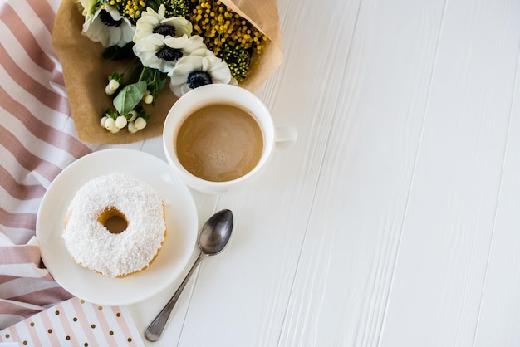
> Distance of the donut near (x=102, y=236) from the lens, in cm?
From the lens, the donut near (x=102, y=236) is about 73.2 cm away.
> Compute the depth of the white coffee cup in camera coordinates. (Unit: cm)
The estimated depth of the white coffee cup from the camera is 75.4 cm.
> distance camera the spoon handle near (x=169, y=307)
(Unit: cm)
In this image, the depth of the spoon handle near (x=169, y=307) is roughly 75.7 cm.
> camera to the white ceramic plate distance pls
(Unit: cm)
The picture puts the white ceramic plate at a depth of 76.0 cm.
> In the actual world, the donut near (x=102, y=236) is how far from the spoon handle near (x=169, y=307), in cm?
The distance of the donut near (x=102, y=236) from the spoon handle near (x=169, y=307) is about 8.9 cm.
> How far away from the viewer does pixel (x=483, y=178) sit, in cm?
In this image, the depth of pixel (x=483, y=178) is roughly 82.4 cm.
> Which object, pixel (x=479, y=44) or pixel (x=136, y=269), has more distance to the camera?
When pixel (x=479, y=44) and pixel (x=136, y=269) are compared by camera distance, the farther is pixel (x=479, y=44).
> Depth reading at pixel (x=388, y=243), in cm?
From where the picture was taken, pixel (x=388, y=243) is about 79.8 cm away.
